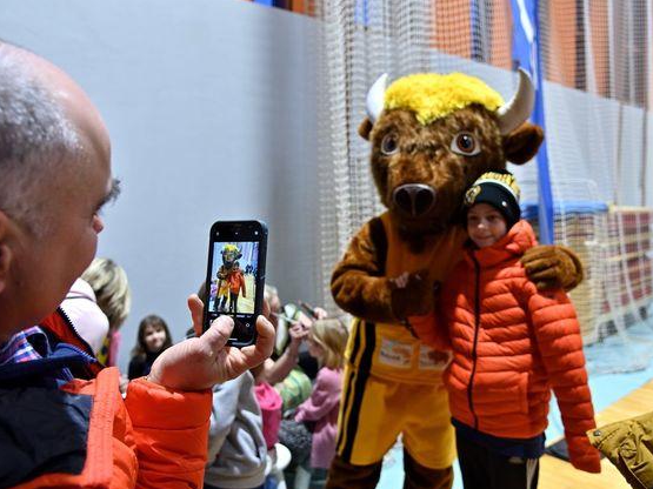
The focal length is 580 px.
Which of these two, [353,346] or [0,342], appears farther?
[353,346]

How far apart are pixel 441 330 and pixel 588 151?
7.10ft

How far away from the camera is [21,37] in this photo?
1849 millimetres

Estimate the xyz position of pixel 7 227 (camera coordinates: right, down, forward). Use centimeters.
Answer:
(-24, -1, 44)

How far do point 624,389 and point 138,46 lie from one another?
8.84ft

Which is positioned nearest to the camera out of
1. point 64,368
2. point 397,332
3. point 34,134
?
point 34,134

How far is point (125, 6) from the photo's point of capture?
2.07 m

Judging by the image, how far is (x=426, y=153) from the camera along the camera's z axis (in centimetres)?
146

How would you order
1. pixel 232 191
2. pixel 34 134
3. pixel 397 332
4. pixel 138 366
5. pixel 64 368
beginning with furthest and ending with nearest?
pixel 232 191 > pixel 138 366 > pixel 397 332 > pixel 64 368 > pixel 34 134

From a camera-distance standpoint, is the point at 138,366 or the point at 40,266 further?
the point at 138,366

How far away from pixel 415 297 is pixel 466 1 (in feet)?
5.68

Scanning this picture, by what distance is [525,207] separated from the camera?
2.89 meters

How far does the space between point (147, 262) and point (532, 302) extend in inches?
56.0

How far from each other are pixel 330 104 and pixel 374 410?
4.50 feet

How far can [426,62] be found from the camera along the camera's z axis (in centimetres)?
250

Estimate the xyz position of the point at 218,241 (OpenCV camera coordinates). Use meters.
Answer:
(-0.15, 0.00, 0.79)

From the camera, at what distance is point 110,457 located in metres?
0.48

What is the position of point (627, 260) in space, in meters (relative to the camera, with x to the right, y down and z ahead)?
(1.85, 0.10, 3.59)

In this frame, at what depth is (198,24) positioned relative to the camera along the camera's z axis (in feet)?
7.42

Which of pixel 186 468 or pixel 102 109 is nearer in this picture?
pixel 186 468

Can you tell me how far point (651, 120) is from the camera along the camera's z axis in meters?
3.68

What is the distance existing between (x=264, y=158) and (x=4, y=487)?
7.04ft

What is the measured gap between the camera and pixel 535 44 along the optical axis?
2.48m
